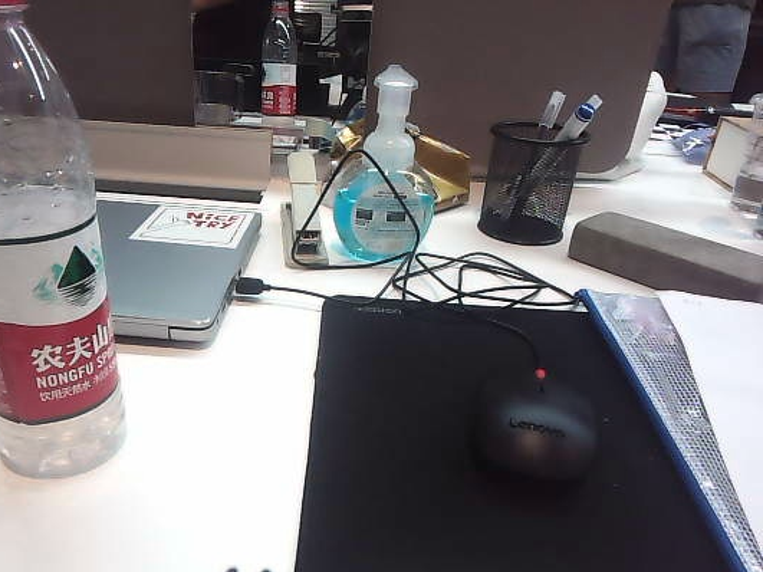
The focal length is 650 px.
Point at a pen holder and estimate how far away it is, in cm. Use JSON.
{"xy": [530, 168], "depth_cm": 61.3}
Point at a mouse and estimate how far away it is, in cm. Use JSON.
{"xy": [535, 431], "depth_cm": 32.8}
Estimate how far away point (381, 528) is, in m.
0.31
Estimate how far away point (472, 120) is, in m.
0.77
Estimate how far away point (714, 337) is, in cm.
44.5
